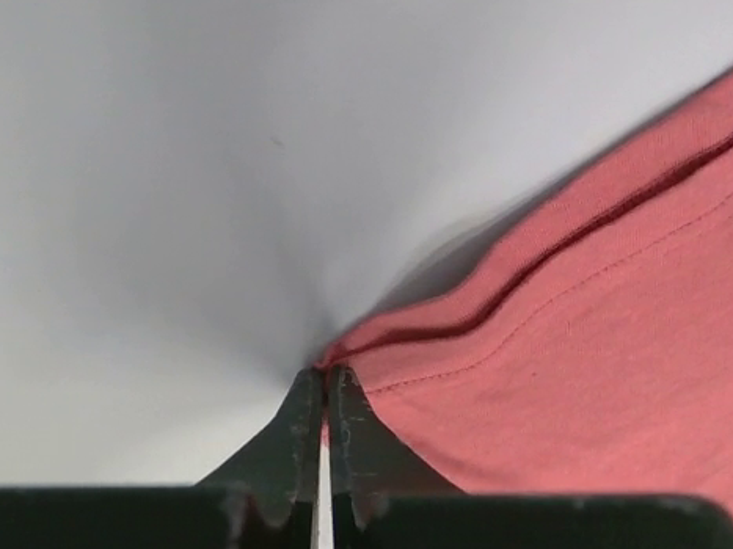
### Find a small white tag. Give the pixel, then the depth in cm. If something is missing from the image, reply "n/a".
n/a

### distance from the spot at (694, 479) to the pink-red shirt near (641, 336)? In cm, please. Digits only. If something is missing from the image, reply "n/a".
9.0

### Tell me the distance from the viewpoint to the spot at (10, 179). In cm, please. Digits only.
10.8

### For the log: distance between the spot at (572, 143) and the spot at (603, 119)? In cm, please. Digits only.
0.8

